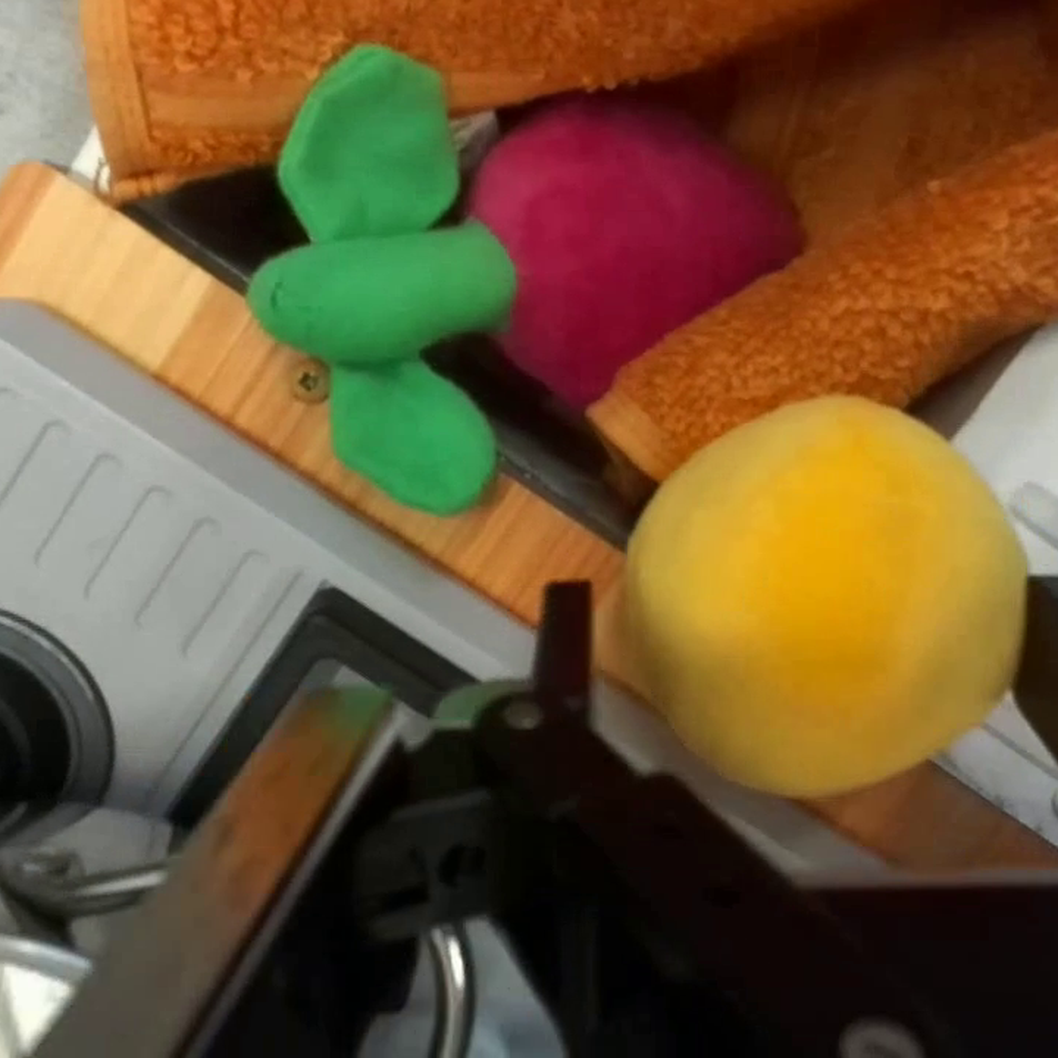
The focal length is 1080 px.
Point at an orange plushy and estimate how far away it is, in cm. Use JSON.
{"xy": [828, 588], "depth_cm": 14.8}
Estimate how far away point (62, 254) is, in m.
0.187
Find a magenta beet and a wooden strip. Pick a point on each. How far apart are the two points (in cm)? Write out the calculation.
Magenta beet: at (622, 222), depth ≈ 19.4 cm
Wooden strip: at (152, 318), depth ≈ 19.0 cm
Gap in the image plane ≈ 8.5 cm
Depth gap = 19.4 - 19.0 = 0.4 cm
Total distance = sqrt(gap in the image plane^2 + depth gap^2) = sqrt(8.5^2 + 0.4^2) = 8.5 cm
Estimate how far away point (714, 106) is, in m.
0.217
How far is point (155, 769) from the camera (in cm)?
19.4
